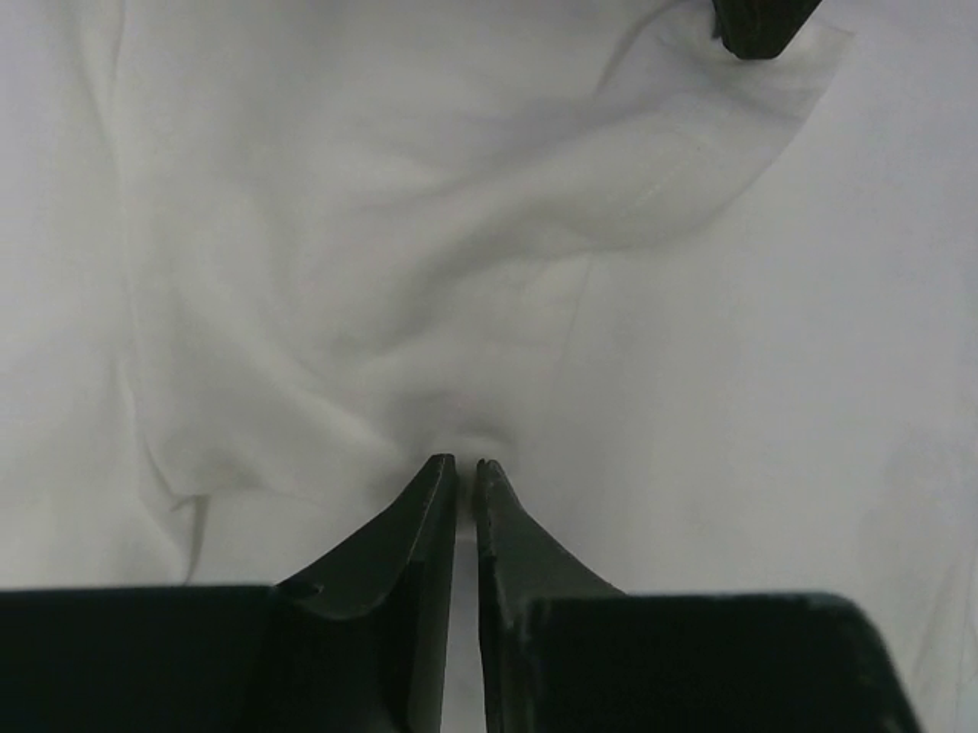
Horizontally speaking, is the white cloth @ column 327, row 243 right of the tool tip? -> Nope.
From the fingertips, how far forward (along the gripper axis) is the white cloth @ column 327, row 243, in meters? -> 0.043 m.
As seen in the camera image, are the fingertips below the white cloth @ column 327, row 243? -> Yep.
